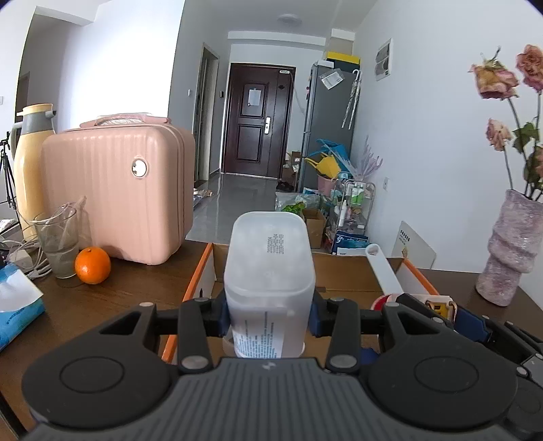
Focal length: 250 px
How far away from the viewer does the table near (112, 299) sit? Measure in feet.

1.0

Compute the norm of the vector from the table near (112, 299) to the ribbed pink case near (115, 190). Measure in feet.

0.6

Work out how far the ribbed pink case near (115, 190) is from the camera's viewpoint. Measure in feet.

1.1

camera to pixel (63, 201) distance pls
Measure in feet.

1.2

